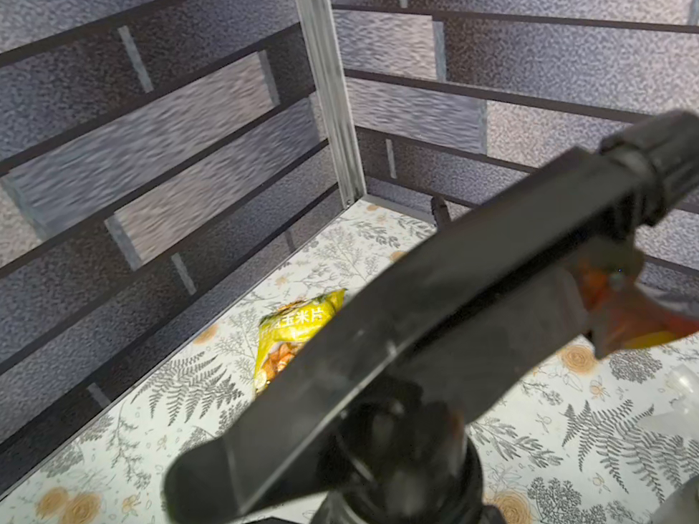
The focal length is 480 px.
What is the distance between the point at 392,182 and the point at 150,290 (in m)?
0.43

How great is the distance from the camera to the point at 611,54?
0.51 m

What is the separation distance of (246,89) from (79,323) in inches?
14.42

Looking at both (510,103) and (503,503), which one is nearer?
(503,503)

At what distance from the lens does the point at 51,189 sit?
571 mm

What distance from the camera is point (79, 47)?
1.803 ft

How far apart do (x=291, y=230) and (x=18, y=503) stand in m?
0.50

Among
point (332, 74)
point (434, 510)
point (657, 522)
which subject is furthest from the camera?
point (332, 74)

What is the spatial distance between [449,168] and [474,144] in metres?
0.07

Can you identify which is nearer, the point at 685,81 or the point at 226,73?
the point at 685,81

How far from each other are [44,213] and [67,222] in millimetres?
24

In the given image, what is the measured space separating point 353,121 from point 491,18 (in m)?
0.32

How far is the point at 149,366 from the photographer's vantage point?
2.413 ft

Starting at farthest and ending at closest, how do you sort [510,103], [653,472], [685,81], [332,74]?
[332,74] > [510,103] > [685,81] > [653,472]

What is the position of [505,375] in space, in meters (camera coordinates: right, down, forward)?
(0.027, 0.018, 0.080)

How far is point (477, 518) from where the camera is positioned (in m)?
0.08

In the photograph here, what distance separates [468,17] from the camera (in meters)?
0.60

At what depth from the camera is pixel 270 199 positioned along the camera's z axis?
810 mm

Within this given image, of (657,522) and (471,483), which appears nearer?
(471,483)

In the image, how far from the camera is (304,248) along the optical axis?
31.55 inches

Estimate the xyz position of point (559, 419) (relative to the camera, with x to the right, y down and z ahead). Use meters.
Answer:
(0.227, 0.157, 0.494)

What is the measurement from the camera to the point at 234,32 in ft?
2.22

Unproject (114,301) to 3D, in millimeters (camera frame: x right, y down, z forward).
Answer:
(-300, 47, 665)
